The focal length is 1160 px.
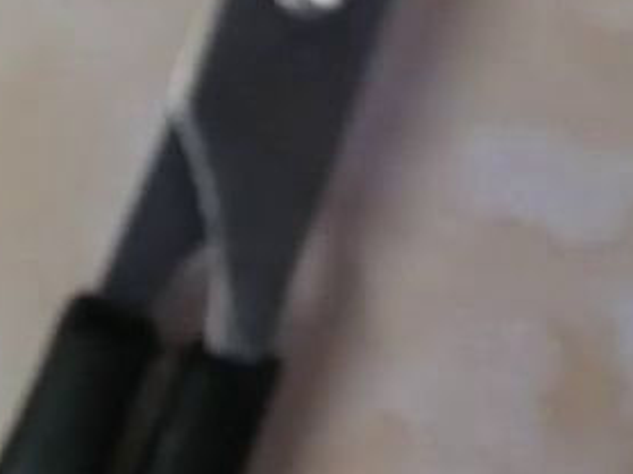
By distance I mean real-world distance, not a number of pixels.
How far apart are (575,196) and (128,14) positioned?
0.116 feet

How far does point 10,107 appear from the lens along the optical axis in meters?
0.084

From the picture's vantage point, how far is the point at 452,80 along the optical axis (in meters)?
0.083

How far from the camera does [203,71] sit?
0.272 ft

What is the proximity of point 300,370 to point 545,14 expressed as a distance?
0.032 meters

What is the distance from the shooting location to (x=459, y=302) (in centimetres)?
8.7

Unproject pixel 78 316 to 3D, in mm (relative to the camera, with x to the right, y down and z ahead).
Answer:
(-18, 6, 84)

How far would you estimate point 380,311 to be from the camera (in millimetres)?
87

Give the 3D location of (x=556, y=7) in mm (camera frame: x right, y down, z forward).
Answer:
(17, -17, 82)

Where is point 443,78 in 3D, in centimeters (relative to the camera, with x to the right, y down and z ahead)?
(0.9, -1.2, 8.3)

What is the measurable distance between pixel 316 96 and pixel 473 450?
0.099 ft

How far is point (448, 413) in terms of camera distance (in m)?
0.089

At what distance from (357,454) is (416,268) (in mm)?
15

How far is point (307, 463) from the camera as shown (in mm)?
89

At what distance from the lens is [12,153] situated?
8.4cm

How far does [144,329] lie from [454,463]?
2.6 centimetres

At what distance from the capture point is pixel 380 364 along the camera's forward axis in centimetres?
8.8
